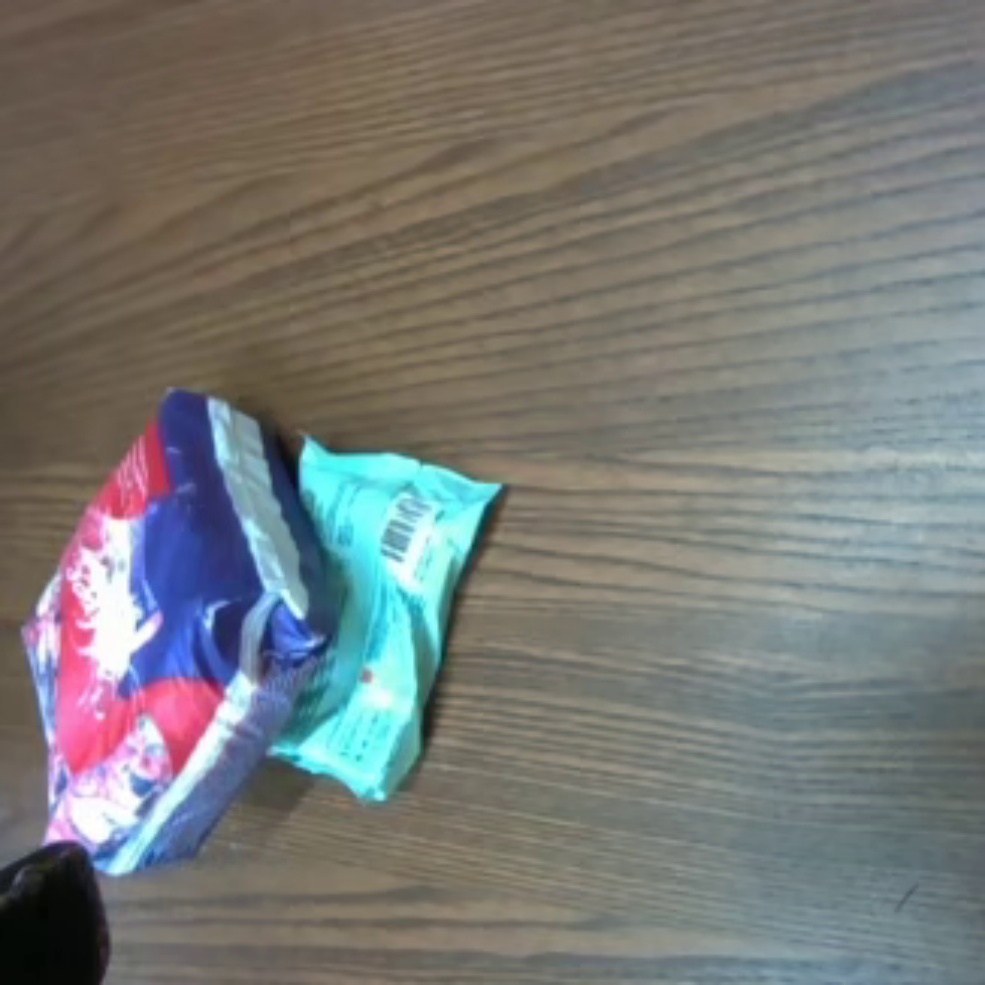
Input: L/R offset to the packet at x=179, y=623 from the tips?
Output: Left 132 millimetres.
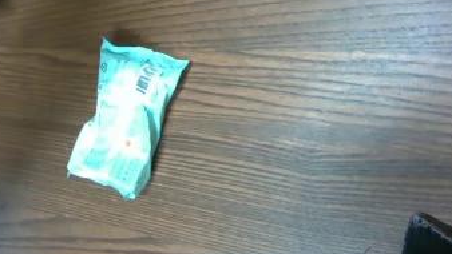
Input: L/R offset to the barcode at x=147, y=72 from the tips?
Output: Left 37 millimetres.
